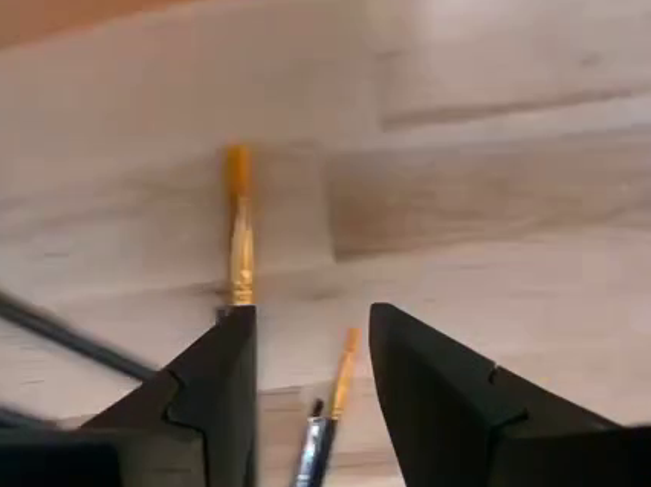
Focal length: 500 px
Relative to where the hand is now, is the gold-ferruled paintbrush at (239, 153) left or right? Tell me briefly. The gold-ferruled paintbrush at (239, 153)? left.
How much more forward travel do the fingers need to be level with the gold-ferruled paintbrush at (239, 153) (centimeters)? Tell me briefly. 7.3cm ahead.
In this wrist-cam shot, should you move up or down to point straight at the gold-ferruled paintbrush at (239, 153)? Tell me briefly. It has to go up to point at the gold-ferruled paintbrush at (239, 153).
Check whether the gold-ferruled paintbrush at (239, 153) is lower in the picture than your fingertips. No.
